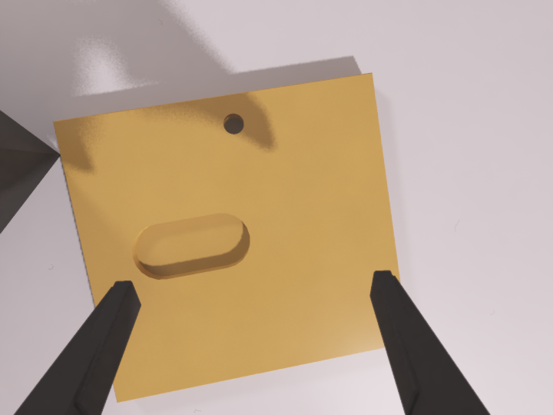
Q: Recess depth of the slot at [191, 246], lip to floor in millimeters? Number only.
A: 6
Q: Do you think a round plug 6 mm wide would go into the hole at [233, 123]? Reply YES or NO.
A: YES
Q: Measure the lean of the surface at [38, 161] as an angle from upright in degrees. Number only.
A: 0
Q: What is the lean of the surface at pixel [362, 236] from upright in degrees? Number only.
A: 90
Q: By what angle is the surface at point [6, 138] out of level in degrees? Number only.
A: 90
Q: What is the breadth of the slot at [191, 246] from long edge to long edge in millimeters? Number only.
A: 28
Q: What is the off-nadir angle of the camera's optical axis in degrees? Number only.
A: 7
